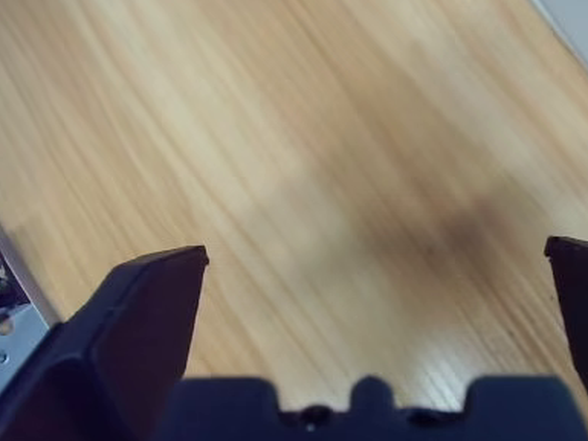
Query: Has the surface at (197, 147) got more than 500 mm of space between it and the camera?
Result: no
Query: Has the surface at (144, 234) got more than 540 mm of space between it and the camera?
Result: no
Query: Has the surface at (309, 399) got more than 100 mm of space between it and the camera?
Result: yes
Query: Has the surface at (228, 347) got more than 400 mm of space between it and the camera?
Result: no
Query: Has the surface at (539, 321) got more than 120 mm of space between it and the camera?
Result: yes
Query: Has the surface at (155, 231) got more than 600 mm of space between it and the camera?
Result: no
